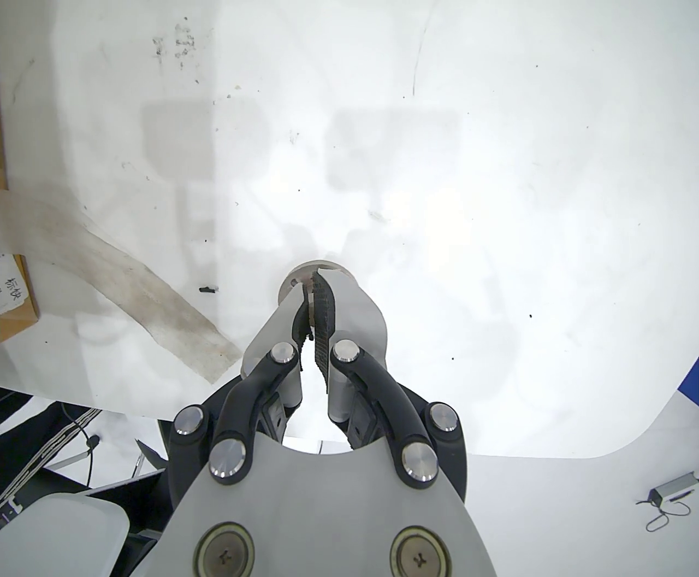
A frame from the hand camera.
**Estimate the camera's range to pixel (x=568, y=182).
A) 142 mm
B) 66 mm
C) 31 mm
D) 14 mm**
A) 142 mm

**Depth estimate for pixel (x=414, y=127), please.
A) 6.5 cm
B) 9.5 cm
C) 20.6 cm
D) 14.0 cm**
D) 14.0 cm

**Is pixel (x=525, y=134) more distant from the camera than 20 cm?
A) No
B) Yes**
A) No

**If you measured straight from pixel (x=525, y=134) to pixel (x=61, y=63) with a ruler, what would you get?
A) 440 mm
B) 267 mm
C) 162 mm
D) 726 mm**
B) 267 mm

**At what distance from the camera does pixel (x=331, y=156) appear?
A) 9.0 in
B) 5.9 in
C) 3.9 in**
B) 5.9 in

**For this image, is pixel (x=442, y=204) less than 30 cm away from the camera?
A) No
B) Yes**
B) Yes

